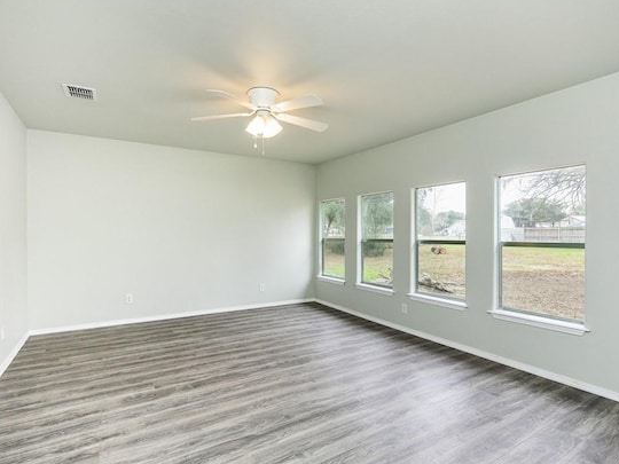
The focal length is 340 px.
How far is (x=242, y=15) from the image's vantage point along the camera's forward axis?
6.77 feet

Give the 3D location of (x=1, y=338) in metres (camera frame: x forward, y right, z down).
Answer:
(3.25, -2.89, 1.00)

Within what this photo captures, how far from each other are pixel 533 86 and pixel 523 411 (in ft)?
8.83

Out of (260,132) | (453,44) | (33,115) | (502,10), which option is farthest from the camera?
(33,115)

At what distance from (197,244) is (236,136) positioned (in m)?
1.88

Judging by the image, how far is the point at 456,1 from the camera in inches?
75.8

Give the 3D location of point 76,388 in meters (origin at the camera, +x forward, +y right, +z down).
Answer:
(2.94, -1.98, 1.34)

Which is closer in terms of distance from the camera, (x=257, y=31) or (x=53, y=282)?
(x=257, y=31)

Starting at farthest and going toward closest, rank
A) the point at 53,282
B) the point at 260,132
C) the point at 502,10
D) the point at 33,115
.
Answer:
the point at 53,282, the point at 33,115, the point at 260,132, the point at 502,10

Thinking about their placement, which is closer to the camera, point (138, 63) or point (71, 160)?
point (138, 63)

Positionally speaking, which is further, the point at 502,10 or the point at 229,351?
the point at 229,351

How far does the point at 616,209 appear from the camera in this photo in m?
2.76

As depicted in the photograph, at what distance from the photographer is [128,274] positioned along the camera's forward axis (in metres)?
5.03

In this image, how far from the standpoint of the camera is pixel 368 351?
386 cm

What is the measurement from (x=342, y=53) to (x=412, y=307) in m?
3.29

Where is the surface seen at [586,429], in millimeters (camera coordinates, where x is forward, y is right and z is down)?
(2335, 1896, 1350)

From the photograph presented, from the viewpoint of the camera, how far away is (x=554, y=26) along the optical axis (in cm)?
215

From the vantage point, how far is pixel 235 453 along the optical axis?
6.88 ft

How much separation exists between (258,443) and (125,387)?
1479 millimetres

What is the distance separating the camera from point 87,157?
15.6ft

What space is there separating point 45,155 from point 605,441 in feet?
20.6

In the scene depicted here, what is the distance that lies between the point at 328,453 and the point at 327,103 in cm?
295

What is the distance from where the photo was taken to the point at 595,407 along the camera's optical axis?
2.62 meters
